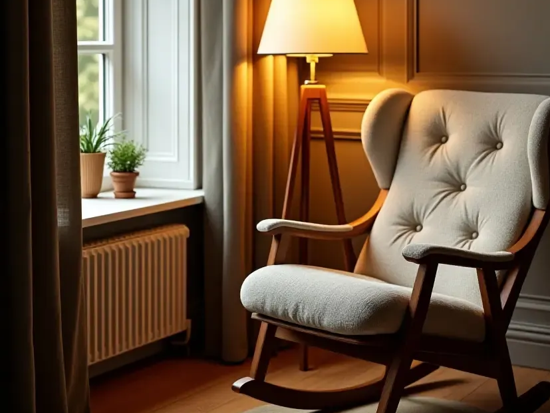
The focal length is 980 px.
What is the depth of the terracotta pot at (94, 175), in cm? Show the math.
Edges: (92, 152), (92, 198)
Physical span: about 16.3 cm
Apparent span = 198 - 152 = 46 px
Distance = focal length * physical span / apparent span = 980 * 16.3 / 46 = 347.3 cm
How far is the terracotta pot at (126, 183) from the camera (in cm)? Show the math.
Edges: (110, 173), (138, 173)
Physical span: about 10.3 cm
Apparent span = 138 - 110 = 28 px
Distance = focal length * physical span / apparent span = 980 * 10.3 / 28 = 360.5 cm
